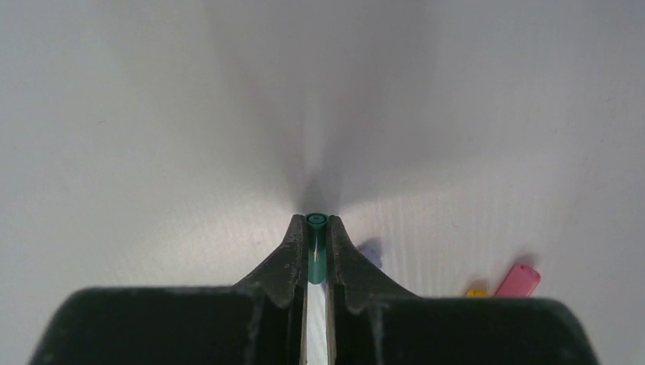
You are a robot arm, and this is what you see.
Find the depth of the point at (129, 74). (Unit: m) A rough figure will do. 0.13 metres.
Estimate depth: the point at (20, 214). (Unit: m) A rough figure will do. 0.16 metres.
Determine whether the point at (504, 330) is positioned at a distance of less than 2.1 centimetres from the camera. No.
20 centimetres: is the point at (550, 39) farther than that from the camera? No.
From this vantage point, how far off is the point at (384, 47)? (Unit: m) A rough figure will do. 0.13 metres.
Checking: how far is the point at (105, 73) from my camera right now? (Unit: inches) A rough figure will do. 5 inches.
